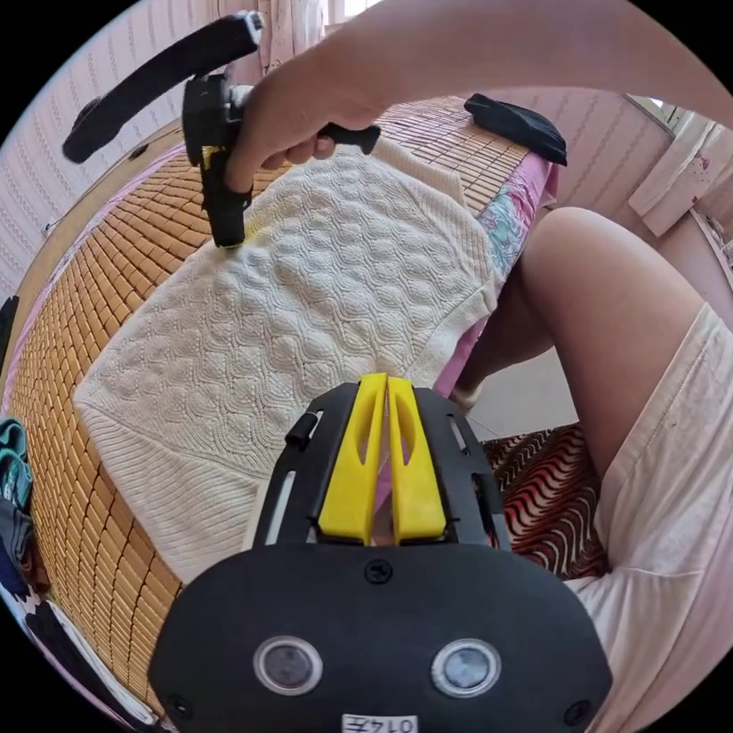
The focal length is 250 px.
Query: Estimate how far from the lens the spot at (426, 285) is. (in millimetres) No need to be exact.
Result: Roughly 272 mm.
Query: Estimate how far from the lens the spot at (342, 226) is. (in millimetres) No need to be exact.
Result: Roughly 289 mm.
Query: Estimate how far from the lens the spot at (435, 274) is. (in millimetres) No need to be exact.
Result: Roughly 279 mm.
